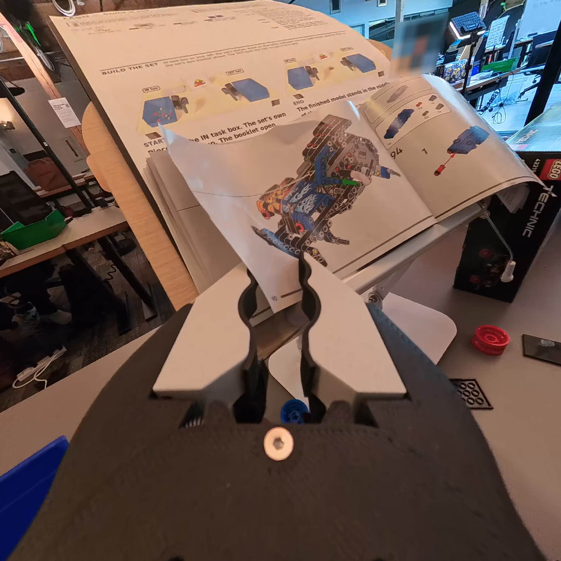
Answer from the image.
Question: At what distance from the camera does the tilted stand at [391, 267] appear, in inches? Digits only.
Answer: 6.8

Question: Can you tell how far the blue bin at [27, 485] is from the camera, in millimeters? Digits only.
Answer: 194

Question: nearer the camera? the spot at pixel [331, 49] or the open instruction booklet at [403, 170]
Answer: open instruction booklet at [403, 170]

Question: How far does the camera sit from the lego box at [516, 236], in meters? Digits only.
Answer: 0.282

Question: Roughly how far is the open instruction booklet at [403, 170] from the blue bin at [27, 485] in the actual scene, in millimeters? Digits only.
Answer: 405

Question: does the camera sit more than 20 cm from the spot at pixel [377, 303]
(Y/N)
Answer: Y

